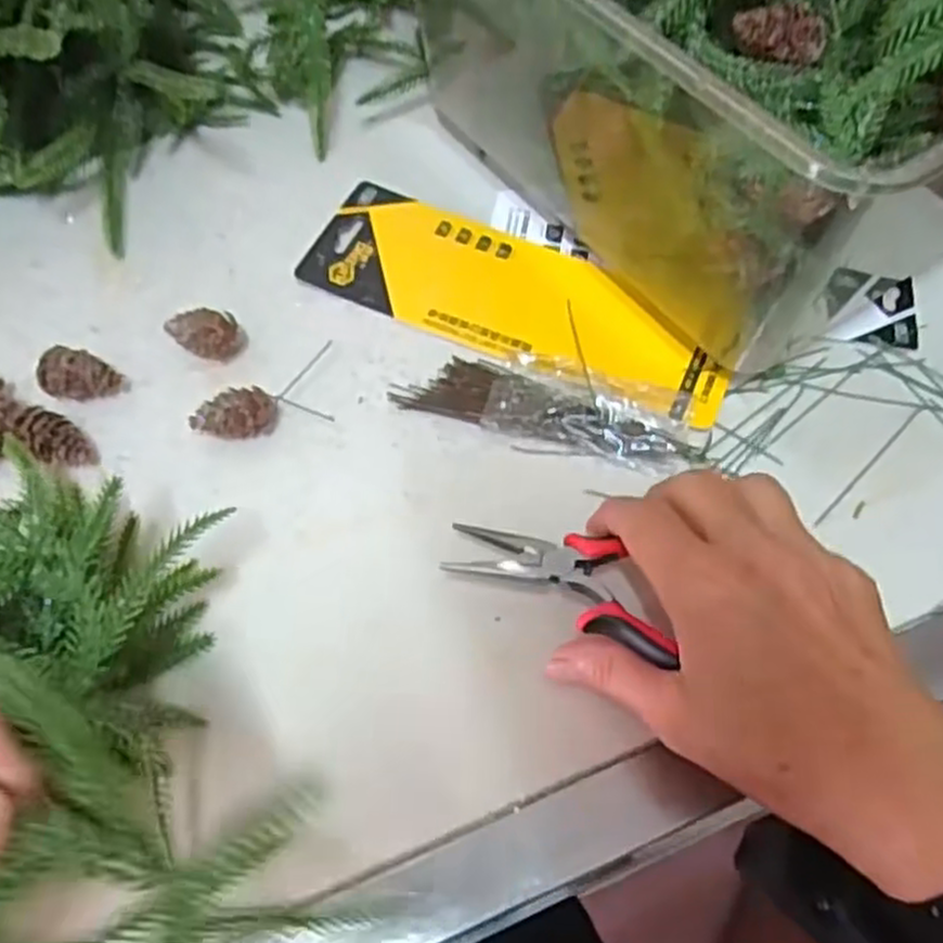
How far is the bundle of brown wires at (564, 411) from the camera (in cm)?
37.9
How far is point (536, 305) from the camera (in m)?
0.407
